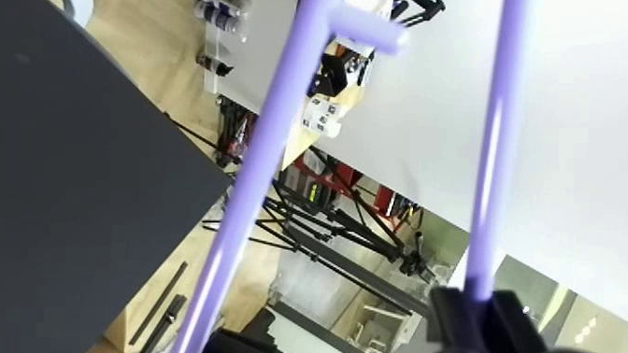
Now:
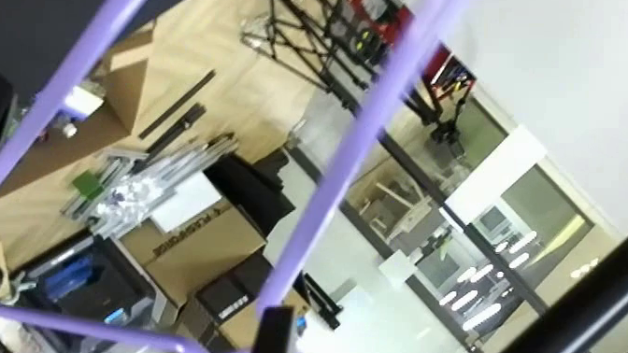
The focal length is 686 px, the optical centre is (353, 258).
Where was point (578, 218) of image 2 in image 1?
[560, 286]
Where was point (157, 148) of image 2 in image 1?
[149, 347]
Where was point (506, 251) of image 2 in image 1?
hidden
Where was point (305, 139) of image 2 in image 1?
[284, 291]
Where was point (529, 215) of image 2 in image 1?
hidden
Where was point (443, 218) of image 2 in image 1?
hidden
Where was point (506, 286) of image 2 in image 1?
out of view
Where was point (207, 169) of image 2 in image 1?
[202, 352]
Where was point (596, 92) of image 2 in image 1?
[534, 194]
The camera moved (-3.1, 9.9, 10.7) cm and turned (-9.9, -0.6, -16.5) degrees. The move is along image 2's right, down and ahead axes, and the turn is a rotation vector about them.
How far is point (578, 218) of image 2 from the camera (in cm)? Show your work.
In image 1: (560, 286)
Lens distortion: small
Without the rotation = (560, 286) rotated by (9.9, 0.6, 16.5) degrees = (568, 228)
Disparity in x = 568 - 578 = -10 px
Pixels from centre = 568 - 353 = 215 px
Depth = (focal length · move right - pixels from centre · move ahead) / disparity = (686 · (-3.1) - 215 · 10.7) / (-10) = (-2126.6 - 2300.5) / (-10) = -4427.1 / (-10) = 442.7 cm
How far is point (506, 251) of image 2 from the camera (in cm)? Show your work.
In image 1: hidden, so can't triangulate
Estimated depth ≈ 452.7 cm
